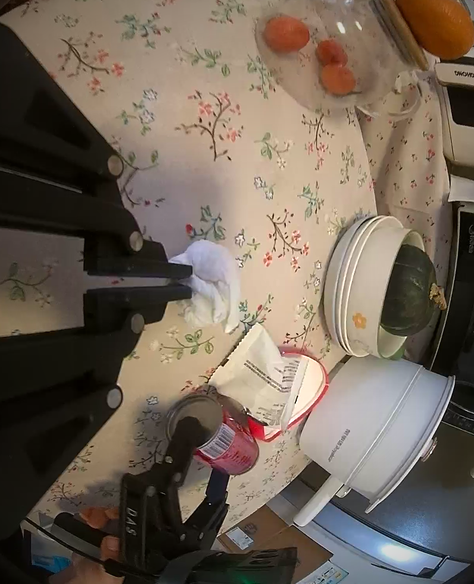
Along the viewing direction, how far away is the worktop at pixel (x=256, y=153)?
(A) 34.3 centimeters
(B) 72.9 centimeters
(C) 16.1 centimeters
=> C
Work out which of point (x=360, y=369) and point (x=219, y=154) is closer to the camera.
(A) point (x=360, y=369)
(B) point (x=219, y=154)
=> B
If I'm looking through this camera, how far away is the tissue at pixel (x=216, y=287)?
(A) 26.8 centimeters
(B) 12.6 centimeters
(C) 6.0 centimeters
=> B
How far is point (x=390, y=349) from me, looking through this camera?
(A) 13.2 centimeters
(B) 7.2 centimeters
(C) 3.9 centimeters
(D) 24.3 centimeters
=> D
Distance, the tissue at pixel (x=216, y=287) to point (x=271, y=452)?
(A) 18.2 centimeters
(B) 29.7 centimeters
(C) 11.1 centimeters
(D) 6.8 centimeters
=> B
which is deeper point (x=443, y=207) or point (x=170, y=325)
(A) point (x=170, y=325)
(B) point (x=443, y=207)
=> B
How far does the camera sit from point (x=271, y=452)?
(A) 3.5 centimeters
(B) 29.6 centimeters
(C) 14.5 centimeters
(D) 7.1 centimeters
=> B
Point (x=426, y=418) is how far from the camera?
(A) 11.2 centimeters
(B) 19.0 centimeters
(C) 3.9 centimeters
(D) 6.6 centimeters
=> B
